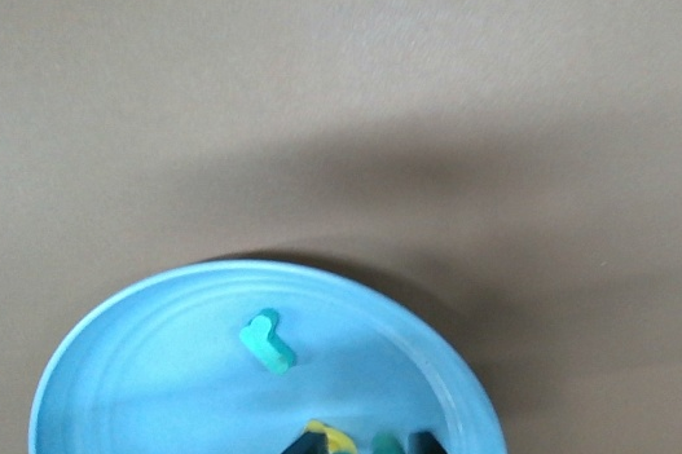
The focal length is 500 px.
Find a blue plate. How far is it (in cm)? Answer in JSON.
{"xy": [154, 402], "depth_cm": 21.7}
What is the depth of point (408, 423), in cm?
21.6
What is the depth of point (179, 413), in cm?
21.9
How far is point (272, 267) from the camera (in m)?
0.18
